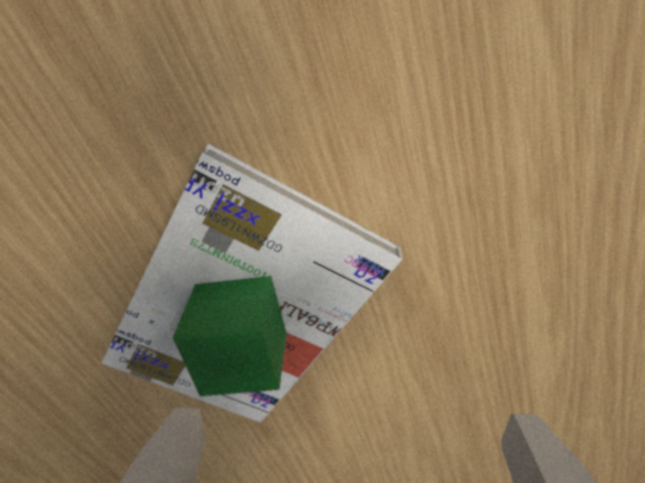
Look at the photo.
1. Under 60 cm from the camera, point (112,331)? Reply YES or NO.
YES
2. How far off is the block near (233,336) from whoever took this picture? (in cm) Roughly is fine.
22 cm
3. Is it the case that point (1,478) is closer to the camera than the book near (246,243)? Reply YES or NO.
NO
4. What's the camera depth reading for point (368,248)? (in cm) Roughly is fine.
24 cm
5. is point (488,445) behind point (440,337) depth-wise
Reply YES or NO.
YES
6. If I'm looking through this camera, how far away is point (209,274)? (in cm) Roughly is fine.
26 cm
